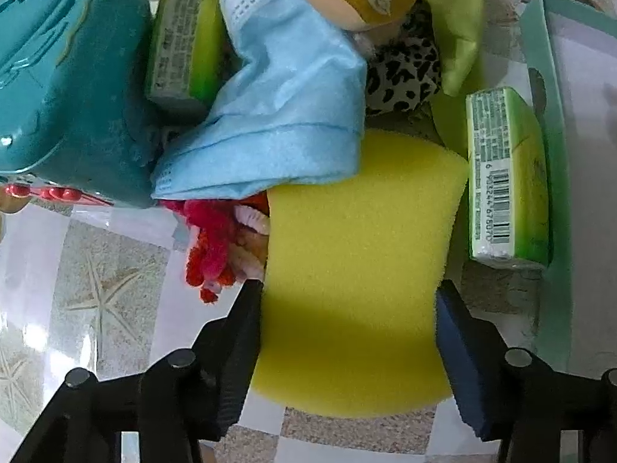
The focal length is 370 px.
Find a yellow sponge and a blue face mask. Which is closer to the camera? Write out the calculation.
Yellow sponge: pixel (360, 215), depth ≈ 11.7 cm
Blue face mask: pixel (288, 100), depth ≈ 9.7 cm
Compare the depths: 9.7 < 11.7
Answer: blue face mask
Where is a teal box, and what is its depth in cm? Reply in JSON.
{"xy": [49, 83], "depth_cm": 6.8}
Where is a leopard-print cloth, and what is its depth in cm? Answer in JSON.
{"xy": [400, 76], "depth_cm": 13.7}
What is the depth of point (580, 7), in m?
0.157
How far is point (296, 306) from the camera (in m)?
0.109
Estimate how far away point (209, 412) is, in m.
0.062
